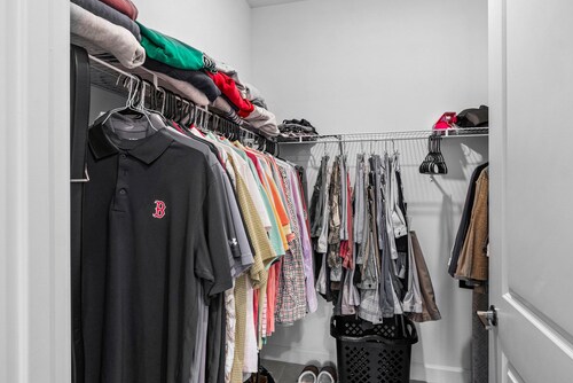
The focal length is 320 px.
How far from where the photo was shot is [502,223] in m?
0.95

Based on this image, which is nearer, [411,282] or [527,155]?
[527,155]

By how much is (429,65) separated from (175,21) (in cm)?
166

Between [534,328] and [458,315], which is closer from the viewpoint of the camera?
[534,328]

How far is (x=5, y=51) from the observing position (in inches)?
15.0

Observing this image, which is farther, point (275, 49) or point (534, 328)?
point (275, 49)

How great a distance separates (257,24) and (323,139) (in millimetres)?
1098

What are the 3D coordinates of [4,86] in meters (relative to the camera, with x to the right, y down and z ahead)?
(-0.33, -0.12, 0.38)

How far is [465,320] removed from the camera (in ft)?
7.07

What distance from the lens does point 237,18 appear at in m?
2.37

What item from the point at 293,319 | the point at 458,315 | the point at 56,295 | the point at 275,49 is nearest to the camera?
the point at 56,295

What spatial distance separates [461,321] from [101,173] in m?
2.30

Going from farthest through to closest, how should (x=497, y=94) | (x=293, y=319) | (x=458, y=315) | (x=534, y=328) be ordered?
(x=458, y=315) > (x=293, y=319) > (x=497, y=94) > (x=534, y=328)

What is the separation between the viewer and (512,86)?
84 centimetres

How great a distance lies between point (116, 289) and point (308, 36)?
2.23 metres

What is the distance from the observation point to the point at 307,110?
2489mm

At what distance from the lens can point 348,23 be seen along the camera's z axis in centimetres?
239

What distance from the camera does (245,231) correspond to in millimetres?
1135

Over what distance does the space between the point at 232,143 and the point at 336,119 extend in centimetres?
117

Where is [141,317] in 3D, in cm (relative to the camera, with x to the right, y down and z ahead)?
(-43, 37, 97)

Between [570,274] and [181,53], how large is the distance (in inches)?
47.4

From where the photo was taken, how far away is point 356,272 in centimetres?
193

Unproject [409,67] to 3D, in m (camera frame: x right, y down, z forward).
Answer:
(0.87, -0.88, 2.26)
